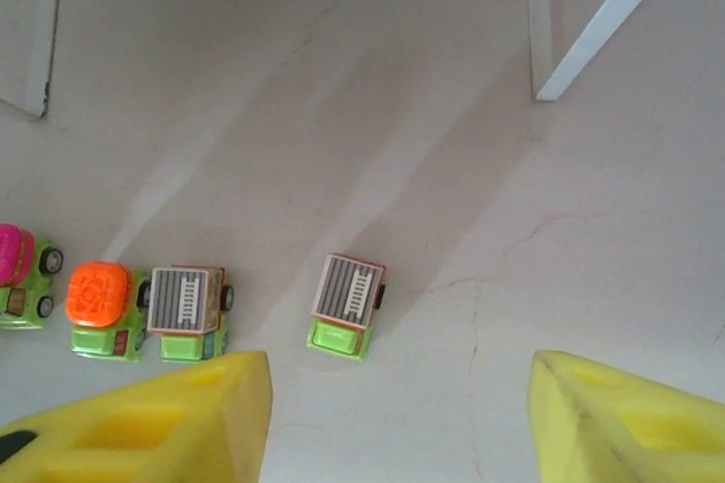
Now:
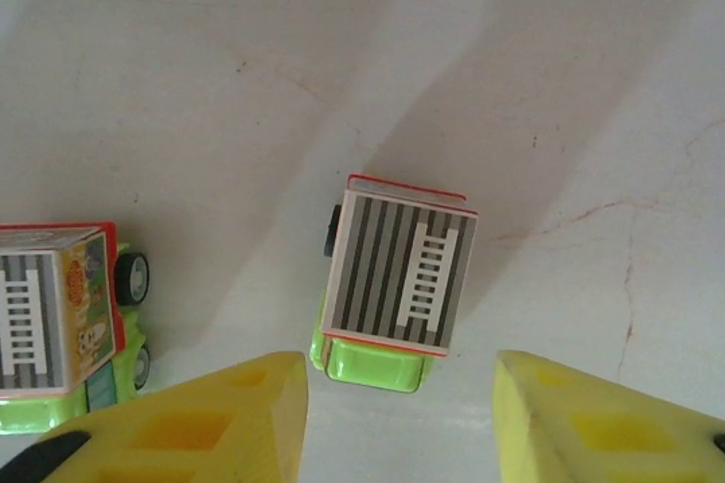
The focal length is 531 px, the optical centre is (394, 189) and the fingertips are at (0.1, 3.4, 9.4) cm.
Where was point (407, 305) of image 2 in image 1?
[349, 305]
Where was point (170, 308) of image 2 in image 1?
[240, 317]
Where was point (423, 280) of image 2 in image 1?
[356, 294]
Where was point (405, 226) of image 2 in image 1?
[350, 271]
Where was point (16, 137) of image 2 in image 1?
[182, 227]
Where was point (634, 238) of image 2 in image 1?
[477, 298]
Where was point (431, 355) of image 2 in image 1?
[359, 330]
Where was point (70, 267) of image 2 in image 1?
[210, 280]
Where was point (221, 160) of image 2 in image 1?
[275, 246]
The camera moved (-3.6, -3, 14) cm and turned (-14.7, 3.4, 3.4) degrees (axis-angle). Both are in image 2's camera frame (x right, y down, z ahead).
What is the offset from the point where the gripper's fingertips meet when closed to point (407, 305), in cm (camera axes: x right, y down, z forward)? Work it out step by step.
In image 1: (349, 305)
Lens distortion: small
Without the rotation = (349, 305) rotated by (14.7, -3.4, -3.4) degrees = (321, 171)
Shift in y = 171 − 305 = -134 px
Pixels from centre = 171 − 189 = -18 px
Depth = (focal length × move down − pixels from centre × move ahead) / shift = (531 × (-3) − (-18) × 14) / (-134) = (-1593 − (-252)) / (-134) = -1341 / (-134) = 10.0 cm
Right of the camera = (x − centre x) × depth / focal length = (407 − 394) × 10.0 / 531 = 0.2 cm
Down from the camera = (y − centre y) × depth / focal length = (305 − 189) × 10.0 / 531 = 2.2 cm
From the fingertips = (right, down, depth) − fingertips = (0.2, 2.2, 10.0) − (0.1, 3.4, 9.4) = (0.1, -1.2, 0.6) cm
Between the fingers? maybe
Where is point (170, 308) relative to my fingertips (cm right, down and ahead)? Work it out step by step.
In image 1: (240, 317)
Lens distortion: small
Without the rotation = (240, 317) rotated by (14.7, -3.4, -3.4) degrees = (214, 189)
Shift in y = 189 − 308 = -119 px
Pixels from centre = 189 − 189 = 0 px
Depth = (focal length × move down − pixels from centre × move ahead) / shift = (531 × (-3) − 0 × 14) / (-119) = (-1593 − 0) / (-119) = -1593 / (-119) = 13.4 cm
Right of the camera = (x − centre x) × depth / focal length = (170 − 394) × 13.4 / 531 = -5.7 cm
Down from the camera = (y − centre y) × depth / focal length = (308 − 189) × 13.4 / 531 = 3.0 cm
From the fingertips = (right, down, depth) − fingertips = (-5.7, 3.0, 13.4) − (0.1, 3.4, 9.4) = (-5.8, -0.4, 4.0) cm
Between the fingers? no
